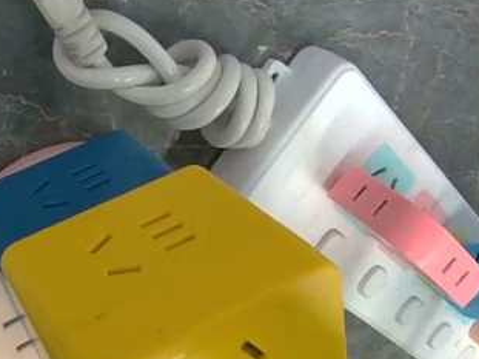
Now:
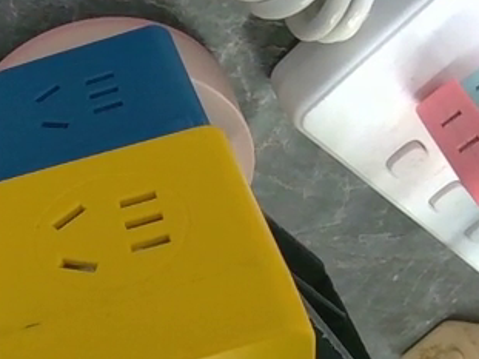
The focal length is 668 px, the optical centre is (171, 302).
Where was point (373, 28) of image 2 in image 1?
[276, 133]
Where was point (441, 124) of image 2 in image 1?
[352, 198]
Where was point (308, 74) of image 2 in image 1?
[231, 179]
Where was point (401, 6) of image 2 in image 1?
[295, 112]
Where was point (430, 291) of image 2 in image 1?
out of view
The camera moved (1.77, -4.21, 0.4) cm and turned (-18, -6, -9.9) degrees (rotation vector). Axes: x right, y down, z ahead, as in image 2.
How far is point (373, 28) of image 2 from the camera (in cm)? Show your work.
Match in image 1: (276, 133)
Lens distortion: small
Without the rotation = (276, 133) rotated by (18, 6, 9.9) degrees = (423, -94)
Shift in y = -94 - 28 = -122 px
Pixels from centre = -94 - 302 = -396 px
Depth = (focal length * move down - pixels from centre * move ahead) / shift = (668 * (-4.21) - (-396) * 0.4) / (-122) = (-2812.28 - (-158.4)) / (-122) = -2653.88 / (-122) = 21.8 cm
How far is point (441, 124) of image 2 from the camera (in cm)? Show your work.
Match in image 1: (352, 198)
Lens distortion: small
Without the rotation = (352, 198) rotated by (18, 6, 9.9) degrees = (490, 2)
Shift in y = 2 - 124 = -122 px
Pixels from centre = 2 - 302 = -300 px
Depth = (focal length * move down - pixels from centre * move ahead) / shift = (668 * (-4.21) - (-300) * 0.4) / (-122) = (-2812.28 - (-120)) / (-122) = -2692.28 / (-122) = 22.1 cm
